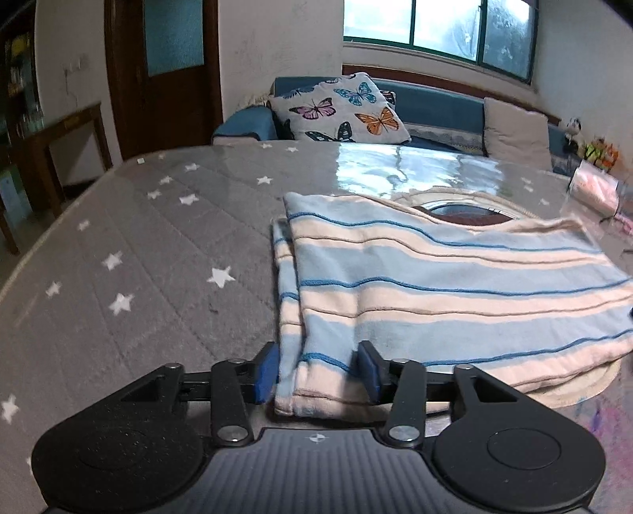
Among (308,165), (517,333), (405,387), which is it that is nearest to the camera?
(405,387)

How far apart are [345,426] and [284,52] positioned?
76.24 inches

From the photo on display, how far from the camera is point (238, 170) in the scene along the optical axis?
1.257 ft

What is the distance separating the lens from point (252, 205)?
308mm

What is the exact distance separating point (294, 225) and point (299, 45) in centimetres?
178.8

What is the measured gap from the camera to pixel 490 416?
0.060 metres

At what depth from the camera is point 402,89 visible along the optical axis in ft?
4.698

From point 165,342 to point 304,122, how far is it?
132.5 centimetres

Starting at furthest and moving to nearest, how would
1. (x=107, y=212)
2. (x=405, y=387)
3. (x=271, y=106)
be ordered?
(x=271, y=106) > (x=107, y=212) > (x=405, y=387)

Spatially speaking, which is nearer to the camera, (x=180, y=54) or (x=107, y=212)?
(x=107, y=212)

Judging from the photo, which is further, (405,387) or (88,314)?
(88,314)

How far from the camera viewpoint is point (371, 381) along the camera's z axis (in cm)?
11.4

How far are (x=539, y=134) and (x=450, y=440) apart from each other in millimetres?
2236

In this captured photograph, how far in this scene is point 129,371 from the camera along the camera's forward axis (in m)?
0.156

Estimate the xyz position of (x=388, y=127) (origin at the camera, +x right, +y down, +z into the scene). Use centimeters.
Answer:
(34.9, -75.7, 130.5)

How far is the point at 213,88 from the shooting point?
4.880ft

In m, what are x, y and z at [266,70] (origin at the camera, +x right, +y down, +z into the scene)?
(-0.325, -1.289, 1.464)

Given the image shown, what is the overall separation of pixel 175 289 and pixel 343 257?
13.2cm

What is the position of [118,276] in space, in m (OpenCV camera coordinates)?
(-0.180, -0.003, 0.221)

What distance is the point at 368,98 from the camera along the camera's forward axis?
1.295 m

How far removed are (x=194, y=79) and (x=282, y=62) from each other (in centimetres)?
64.3

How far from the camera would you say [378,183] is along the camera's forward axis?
1.169 ft
